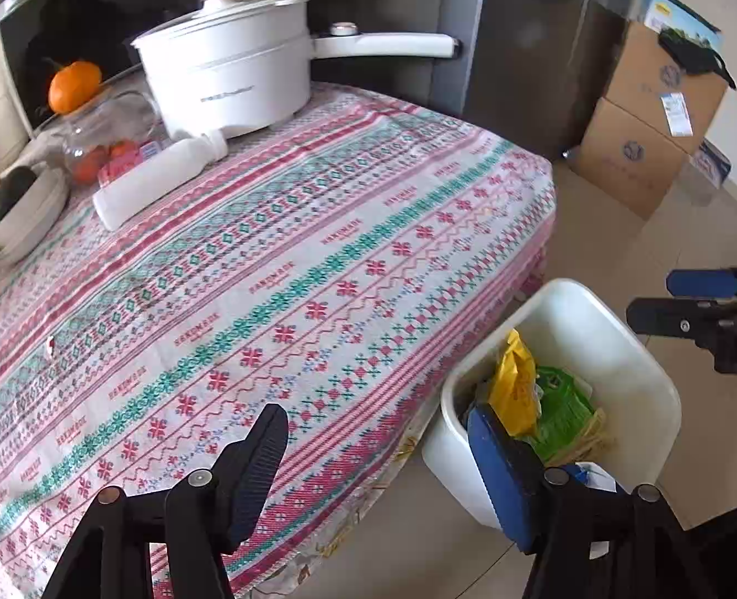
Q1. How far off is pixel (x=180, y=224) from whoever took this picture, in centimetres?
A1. The depth is 30.4 centimetres.

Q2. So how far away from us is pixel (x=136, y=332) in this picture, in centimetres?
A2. 23.3 centimetres from the camera.

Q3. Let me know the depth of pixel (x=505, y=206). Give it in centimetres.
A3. It's 30.1 centimetres away.

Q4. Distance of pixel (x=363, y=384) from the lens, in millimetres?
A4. 214 millimetres.

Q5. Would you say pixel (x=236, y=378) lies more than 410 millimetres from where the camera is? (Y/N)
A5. N

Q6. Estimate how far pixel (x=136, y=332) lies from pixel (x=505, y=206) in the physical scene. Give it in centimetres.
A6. I'd say 34.7 centimetres.

